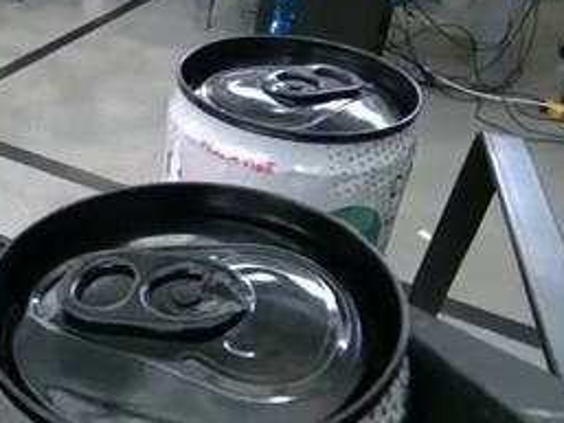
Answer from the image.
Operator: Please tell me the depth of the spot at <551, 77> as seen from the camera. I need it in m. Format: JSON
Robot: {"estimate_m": 3.19}
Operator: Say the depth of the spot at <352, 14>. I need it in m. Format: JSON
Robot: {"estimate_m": 2.73}
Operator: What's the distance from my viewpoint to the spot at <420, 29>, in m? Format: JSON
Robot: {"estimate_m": 3.40}
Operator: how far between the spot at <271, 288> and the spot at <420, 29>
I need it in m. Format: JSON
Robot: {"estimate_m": 3.45}
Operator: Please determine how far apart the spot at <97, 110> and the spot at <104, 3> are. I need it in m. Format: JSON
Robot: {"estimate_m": 1.16}
